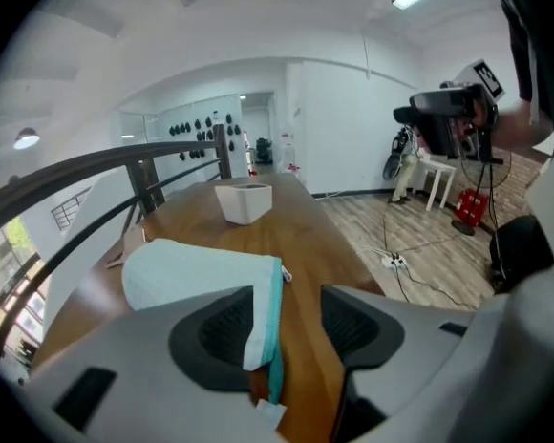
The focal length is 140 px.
what depth is the point at (303, 256) at
Measure in centimetres. Roughly is fine.

about 23 centimetres

What's the depth to the point at (232, 125)? Measure in centimetres. Roughly is fine.

about 322 centimetres

Compute the depth of the point at (299, 94) in camera coordinates. Measure in centimetres. Roughly is fine.

about 178 centimetres

How much distance separates the camera from the point at (181, 165)? Measure in centimetres. Roughly is fine.

about 352 centimetres

What's the depth to the point at (297, 285)? Measure in centimetres. Roughly is fine.

about 18 centimetres

the depth at the point at (407, 240)? Measure in centimetres. Roughly is fine.

about 117 centimetres

How far away from the viewer does the point at (344, 129) sit? Measure in centimetres. Roughly is fine.

about 176 centimetres

Let me check the distance from the point at (344, 129) to the point at (303, 256). Measure in centimetres. Roughly is fine.

about 230 centimetres

